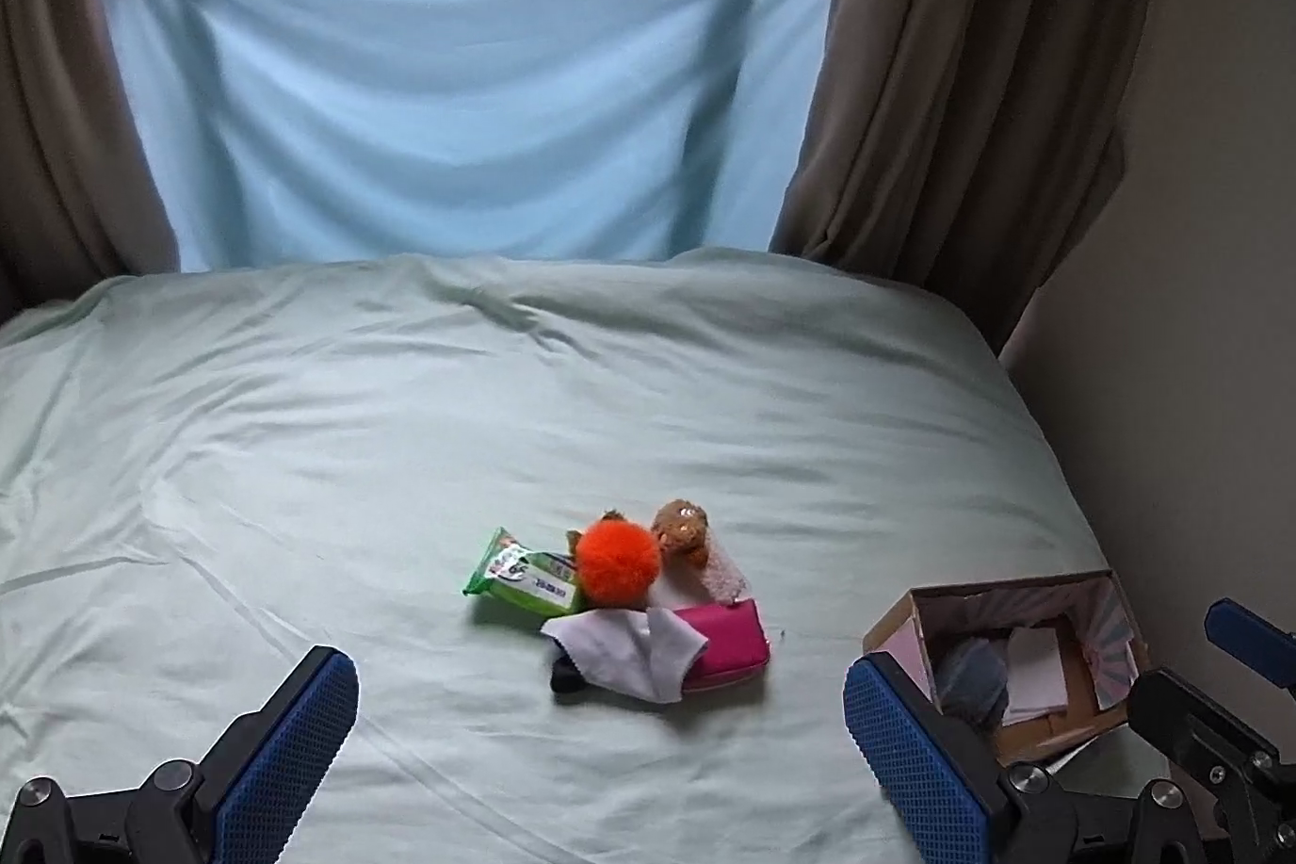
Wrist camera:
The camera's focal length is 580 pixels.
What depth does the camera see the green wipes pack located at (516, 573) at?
486 millimetres.

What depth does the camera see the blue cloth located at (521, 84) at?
788 millimetres.

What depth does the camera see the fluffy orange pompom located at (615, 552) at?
479 millimetres.

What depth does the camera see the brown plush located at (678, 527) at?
527 millimetres.

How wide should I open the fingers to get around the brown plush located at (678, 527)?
54 millimetres.

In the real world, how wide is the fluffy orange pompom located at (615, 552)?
72 millimetres.

